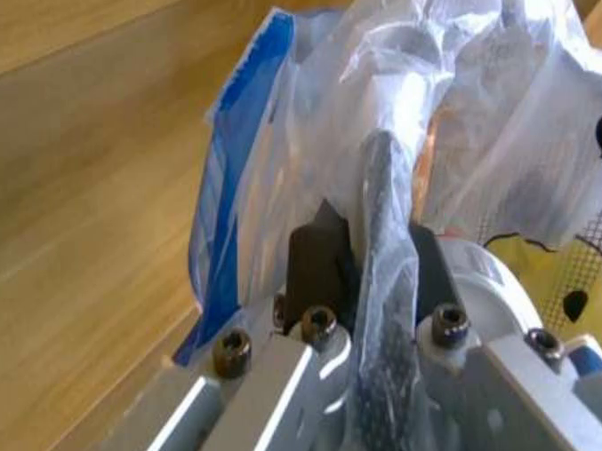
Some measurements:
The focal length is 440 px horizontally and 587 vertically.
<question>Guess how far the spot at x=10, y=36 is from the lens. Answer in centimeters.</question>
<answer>15.5</answer>
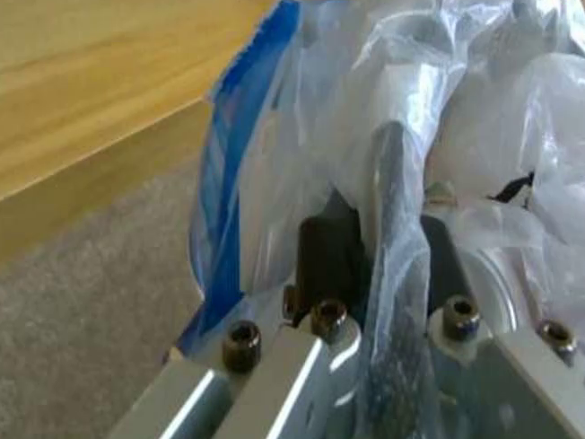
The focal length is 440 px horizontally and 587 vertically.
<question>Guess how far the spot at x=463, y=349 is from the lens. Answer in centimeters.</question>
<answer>9.3</answer>
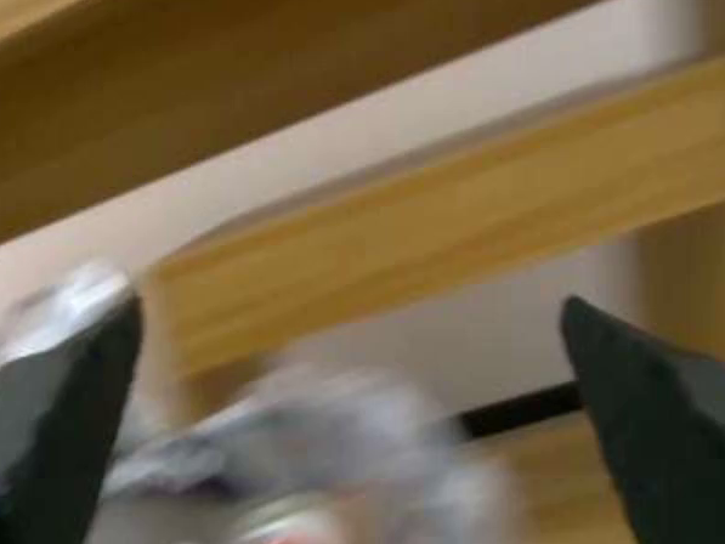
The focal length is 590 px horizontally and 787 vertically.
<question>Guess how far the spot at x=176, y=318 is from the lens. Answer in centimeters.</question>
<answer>60.8</answer>
